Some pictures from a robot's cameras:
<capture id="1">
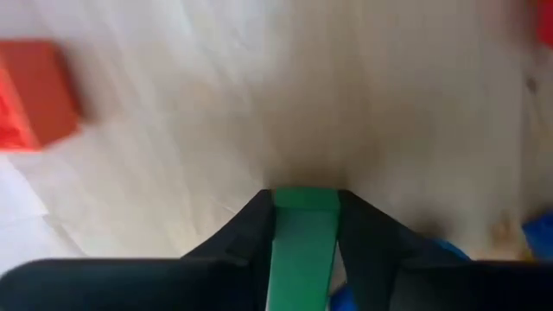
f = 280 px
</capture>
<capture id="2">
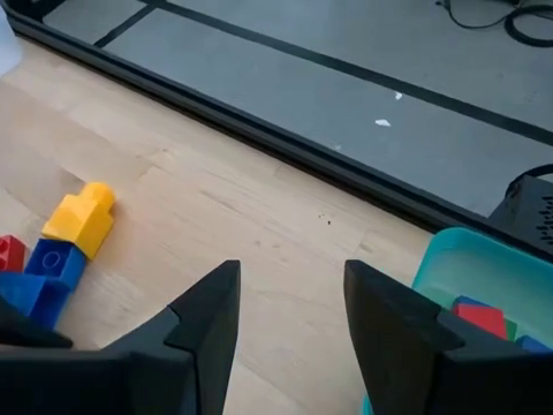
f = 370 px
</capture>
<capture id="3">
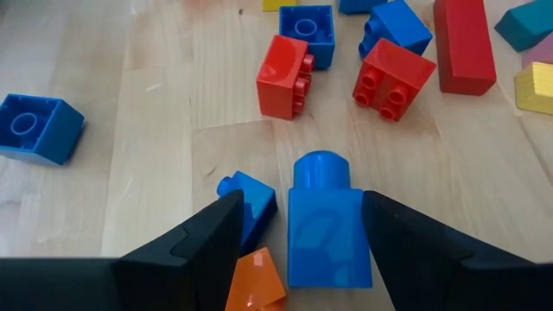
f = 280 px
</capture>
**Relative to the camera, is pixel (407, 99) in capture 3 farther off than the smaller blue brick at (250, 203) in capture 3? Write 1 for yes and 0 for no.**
1

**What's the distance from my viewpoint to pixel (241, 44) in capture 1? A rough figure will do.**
Its depth is about 4 inches.

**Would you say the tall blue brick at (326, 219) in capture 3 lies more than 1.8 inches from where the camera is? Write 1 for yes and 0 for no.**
1

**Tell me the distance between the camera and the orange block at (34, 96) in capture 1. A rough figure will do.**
3 inches, roughly.

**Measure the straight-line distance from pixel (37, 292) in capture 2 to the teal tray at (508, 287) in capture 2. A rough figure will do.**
It comes to 12 inches.

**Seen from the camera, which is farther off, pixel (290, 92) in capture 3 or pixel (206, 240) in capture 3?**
Looks like pixel (290, 92) in capture 3.

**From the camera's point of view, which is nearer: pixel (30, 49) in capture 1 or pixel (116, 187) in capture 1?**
Pixel (30, 49) in capture 1 is nearer the lens.

